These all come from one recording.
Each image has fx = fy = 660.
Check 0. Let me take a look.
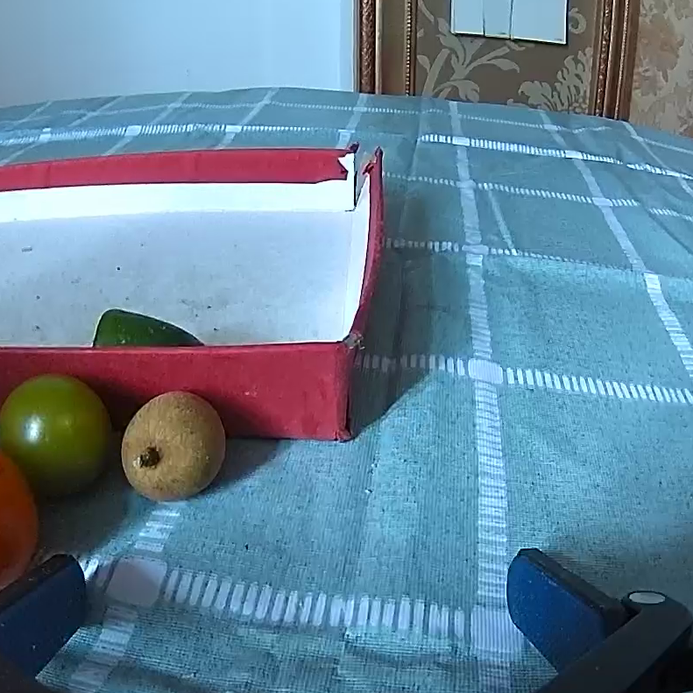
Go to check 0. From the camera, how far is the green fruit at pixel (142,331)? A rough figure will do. 19 cm
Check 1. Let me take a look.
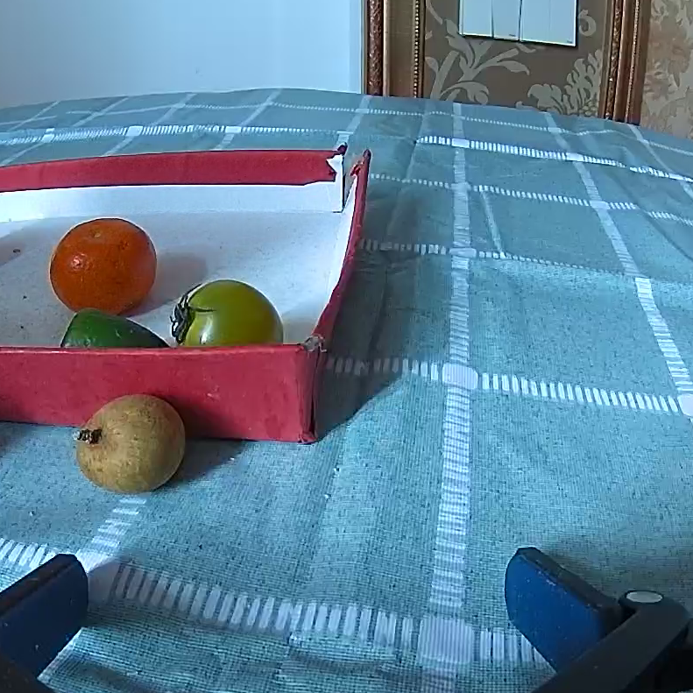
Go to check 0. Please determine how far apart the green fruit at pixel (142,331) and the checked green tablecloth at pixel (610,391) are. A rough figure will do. 16 cm
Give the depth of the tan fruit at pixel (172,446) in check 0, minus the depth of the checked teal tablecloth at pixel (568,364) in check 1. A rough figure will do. -6 cm
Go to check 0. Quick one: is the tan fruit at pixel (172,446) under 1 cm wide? no
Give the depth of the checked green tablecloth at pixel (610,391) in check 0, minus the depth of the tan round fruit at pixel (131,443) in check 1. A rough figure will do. 5 cm
